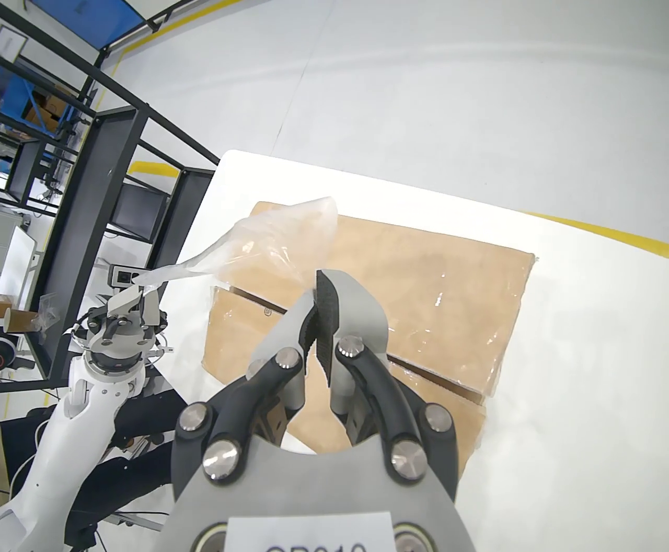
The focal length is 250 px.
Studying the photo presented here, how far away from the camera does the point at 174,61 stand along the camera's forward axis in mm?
2136

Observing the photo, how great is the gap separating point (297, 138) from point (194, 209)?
0.69 meters

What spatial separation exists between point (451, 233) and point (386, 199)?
0.12 m

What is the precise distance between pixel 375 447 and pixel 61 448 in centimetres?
47.5

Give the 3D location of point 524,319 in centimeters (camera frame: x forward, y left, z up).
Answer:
(32.0, -26.1, -5.2)

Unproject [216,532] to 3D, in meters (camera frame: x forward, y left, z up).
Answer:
(0.048, 0.021, -0.050)

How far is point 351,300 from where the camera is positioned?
0.10 meters

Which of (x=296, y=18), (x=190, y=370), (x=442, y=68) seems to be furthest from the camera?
(x=296, y=18)

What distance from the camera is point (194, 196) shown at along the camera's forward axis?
3.462 feet

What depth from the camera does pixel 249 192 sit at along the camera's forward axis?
597mm

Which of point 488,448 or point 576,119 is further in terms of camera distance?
point 576,119

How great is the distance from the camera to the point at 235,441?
6.2 cm

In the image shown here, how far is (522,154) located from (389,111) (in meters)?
0.60

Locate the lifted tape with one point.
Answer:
(272, 246)

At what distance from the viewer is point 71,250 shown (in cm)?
65.3

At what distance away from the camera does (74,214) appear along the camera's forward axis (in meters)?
0.69

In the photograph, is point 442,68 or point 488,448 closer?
point 488,448

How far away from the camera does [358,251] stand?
265 mm
